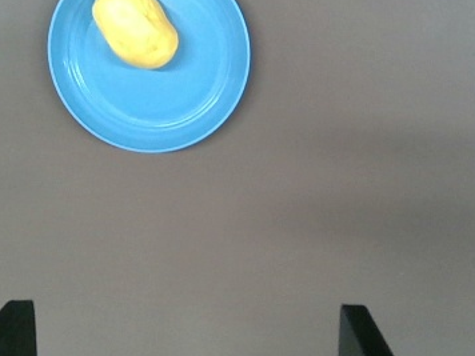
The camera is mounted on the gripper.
From the jaws, the light-blue plate at column 164, row 110 is off to the left as seen in the photo.
The yellow potato is the target; the vertical direction the light-blue plate at column 164, row 110 needs to travel in the image is up.
For horizontal centring in the image, the yellow potato has to move to the right.
